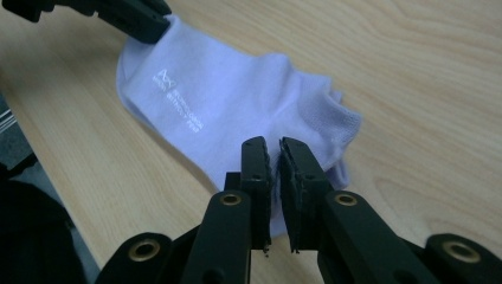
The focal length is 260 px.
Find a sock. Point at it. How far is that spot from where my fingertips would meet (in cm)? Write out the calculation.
Where the fingertips would meet: pixel (270, 156), depth: about 11.2 cm
Sock: pixel (237, 107), depth: about 14.6 cm
Ahead = object depth - fingertip depth = 14.6 - 11.2 = 3.4 cm
Right of the fingertips: about -1.6 cm
Down from the fingertips: about -2.6 cm
Total distance = sqrt(ahead^2 + right^2 + down^2) = sqrt(3.4^2 + (-1.6)^2 + (-2.6)^2) = 4.6 cm
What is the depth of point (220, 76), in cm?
16.7
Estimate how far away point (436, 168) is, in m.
0.131
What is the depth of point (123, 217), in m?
0.144
